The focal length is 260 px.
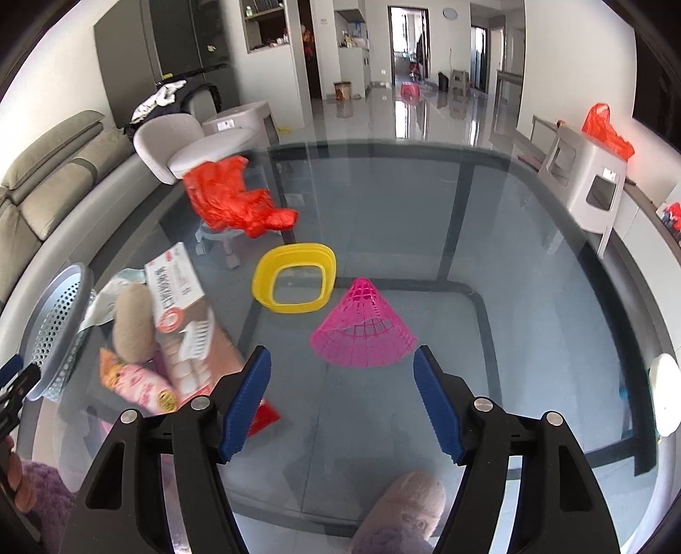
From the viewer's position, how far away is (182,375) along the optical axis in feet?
0.478

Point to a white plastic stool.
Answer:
(588, 183)

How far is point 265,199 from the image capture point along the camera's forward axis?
270 millimetres

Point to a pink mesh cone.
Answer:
[364,333]

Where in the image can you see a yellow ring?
(294, 277)

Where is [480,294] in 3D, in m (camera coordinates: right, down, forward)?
(0.129, 0.003, 0.219)

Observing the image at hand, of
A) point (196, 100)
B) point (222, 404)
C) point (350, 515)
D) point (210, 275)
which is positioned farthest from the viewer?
point (196, 100)

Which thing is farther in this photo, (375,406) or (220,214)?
(220,214)

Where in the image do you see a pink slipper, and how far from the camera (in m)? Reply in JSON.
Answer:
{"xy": [404, 512], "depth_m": 0.110}

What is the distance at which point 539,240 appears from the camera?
266mm

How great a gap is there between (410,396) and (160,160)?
0.889m

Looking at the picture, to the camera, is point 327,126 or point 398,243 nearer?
point 398,243

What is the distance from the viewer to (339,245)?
278 millimetres

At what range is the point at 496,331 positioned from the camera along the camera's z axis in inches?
7.61

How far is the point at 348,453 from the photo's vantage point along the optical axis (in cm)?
14.6

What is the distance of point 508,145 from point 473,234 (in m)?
2.566

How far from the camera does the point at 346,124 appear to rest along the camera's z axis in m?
2.206

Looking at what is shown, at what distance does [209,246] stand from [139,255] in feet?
0.454

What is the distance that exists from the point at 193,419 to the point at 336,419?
11.8 centimetres

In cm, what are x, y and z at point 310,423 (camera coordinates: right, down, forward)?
(-2.1, 8.9, 16.1)

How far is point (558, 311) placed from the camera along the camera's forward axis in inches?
7.75
